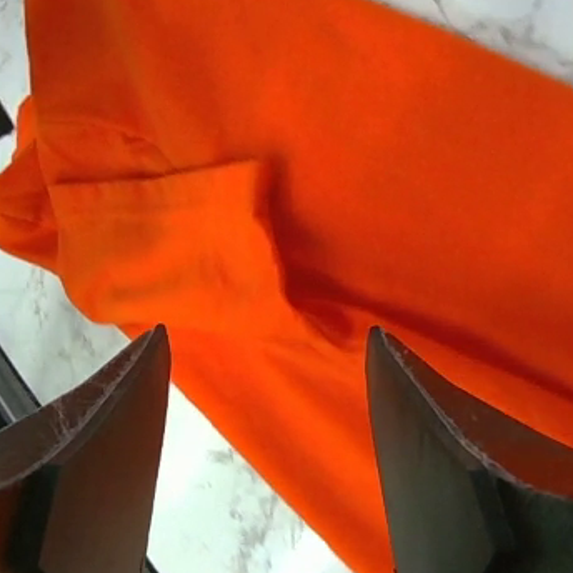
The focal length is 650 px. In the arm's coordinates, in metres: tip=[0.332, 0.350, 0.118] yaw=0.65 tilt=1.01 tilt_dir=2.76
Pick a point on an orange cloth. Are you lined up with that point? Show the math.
Orange cloth: at (269, 164)
Where the gripper would land if lowered straight down: (437, 307)
Gap right in the image ≈ -0.067 m
Gap up in the image ≈ 0.052 m
Image right, in the arm's axes = (cos(yaw), sin(yaw)) = (cos(0.65), sin(0.65)) = (0.796, 0.605)
Image up, in the arm's axes = (-sin(yaw), cos(yaw)) = (-0.605, 0.796)
Move = gap right × image right + gap up × image up = -0.067 × (0.796, 0.605) + 0.052 × (-0.605, 0.796) = (-0.085, 0.001) m
Target = tip + move = (0.332, 0.350) + (-0.085, 0.001) = (0.247, 0.351) m
Distance to move = √((-0.085)² + 0.001²) = 0.085 m
Lined up (within 0.02 m)? 0.085 ≥ 0.02, so no
